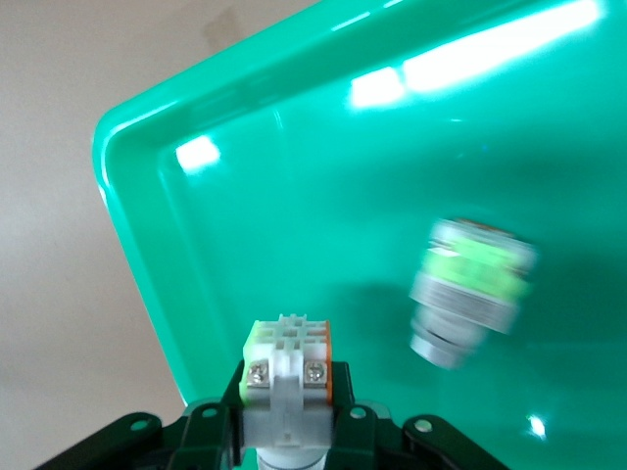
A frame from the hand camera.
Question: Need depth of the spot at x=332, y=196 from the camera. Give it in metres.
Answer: 0.196 metres

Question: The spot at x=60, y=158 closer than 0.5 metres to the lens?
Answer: yes

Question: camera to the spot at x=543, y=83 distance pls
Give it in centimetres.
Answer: 14.6 centimetres

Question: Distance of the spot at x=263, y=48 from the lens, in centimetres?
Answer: 15.7 centimetres

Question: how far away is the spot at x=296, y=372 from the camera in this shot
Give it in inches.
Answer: 5.0 inches

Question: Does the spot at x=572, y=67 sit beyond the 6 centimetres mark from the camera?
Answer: yes

